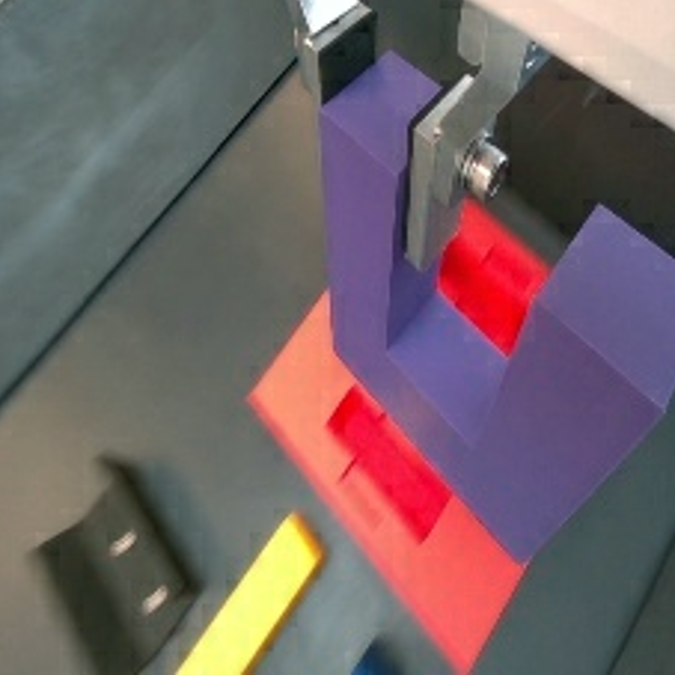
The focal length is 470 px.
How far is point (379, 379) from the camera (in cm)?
19.1
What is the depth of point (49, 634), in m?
0.409
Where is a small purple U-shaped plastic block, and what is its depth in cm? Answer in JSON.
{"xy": [524, 438], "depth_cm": 13.4}
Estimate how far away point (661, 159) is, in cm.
35.9
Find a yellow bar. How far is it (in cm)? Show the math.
Pixel: (289, 560)
Edge pixels: (235, 592), (282, 624)
Span in pixels = sqrt((282 - 235)^2 + (624 - 592)^2) = 57 px
Real span ≈ 4.2 cm
Depth = focal length * real span / span in pixels = 470 * 4.2 / 57 = 34.6 cm
